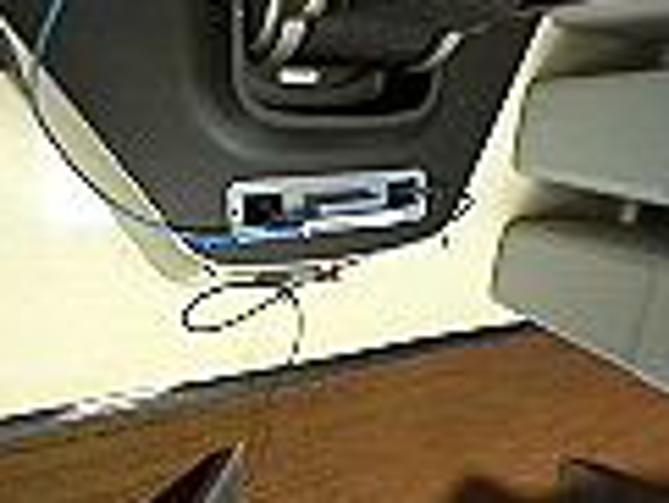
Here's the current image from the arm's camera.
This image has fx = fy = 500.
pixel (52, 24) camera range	0.359 metres
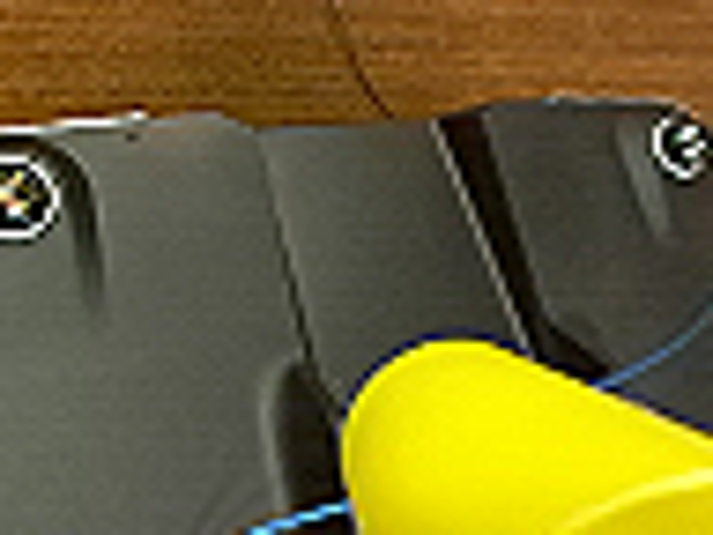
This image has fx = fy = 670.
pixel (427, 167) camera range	0.572 metres
